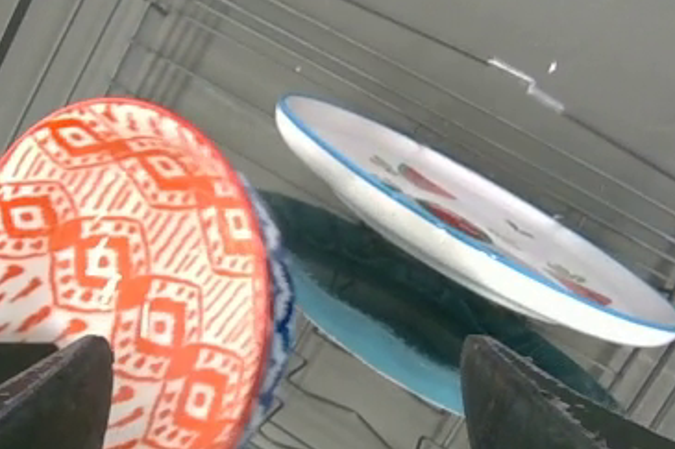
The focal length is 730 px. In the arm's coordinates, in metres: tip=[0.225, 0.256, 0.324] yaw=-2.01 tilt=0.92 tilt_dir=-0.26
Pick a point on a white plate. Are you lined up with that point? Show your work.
White plate: at (428, 182)
Going straight down, the gripper lands at: (364, 314)
Error right in the image ≈ 0.018 m
Error up in the image ≈ 0.066 m
Image right, in the arm's axes = (cos(yaw), sin(yaw)) = (cos(-2.01), sin(-2.01)) = (-0.425, -0.905)
Image up, in the arm's axes = (-sin(yaw), cos(yaw)) = (0.905, -0.425)
Move = error right * image right + error up * image up = 0.018 * (-0.425, -0.905) + 0.066 * (0.905, -0.425) = (0.052, -0.044) m
Goal = tip + move = (0.225, 0.256) + (0.052, -0.044) = (0.277, 0.212) m
Distance to move = sqrt(0.052^2 + (-0.044)^2) = 0.068 m
Lined up (within 0.02 m)? 0.068 >= 0.02, so no
